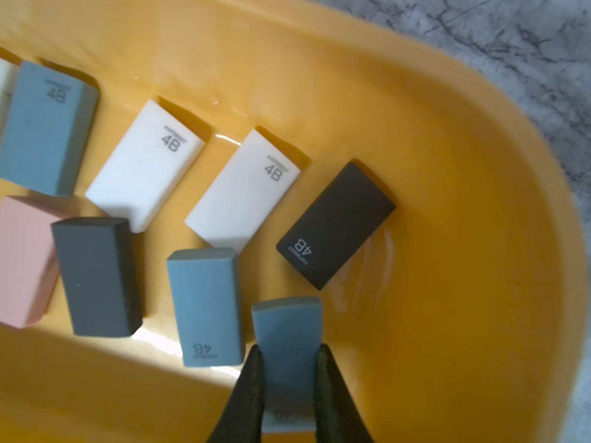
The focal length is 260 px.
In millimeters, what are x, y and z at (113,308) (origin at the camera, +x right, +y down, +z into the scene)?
(-70, 31, 97)

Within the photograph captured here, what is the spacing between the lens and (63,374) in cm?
11.0

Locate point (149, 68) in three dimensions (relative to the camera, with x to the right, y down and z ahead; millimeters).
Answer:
(-46, -45, 79)

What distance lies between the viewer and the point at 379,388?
0.11 m

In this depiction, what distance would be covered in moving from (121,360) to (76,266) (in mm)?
45

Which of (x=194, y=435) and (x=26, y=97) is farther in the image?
(x=194, y=435)

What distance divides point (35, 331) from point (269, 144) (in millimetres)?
126

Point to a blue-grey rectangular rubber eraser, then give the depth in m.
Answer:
[287,326], 0.086 m

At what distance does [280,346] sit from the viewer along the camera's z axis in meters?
0.09

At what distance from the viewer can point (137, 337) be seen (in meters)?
0.11

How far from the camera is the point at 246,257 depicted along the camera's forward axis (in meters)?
0.11

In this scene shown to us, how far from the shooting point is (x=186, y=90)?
3.43 inches

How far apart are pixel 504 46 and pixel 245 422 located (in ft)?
0.56

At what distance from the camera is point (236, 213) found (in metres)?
0.10

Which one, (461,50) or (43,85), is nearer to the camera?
(43,85)

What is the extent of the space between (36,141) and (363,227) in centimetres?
12.8

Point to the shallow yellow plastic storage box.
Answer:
(486, 232)

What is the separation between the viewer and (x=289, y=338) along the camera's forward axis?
0.09 m
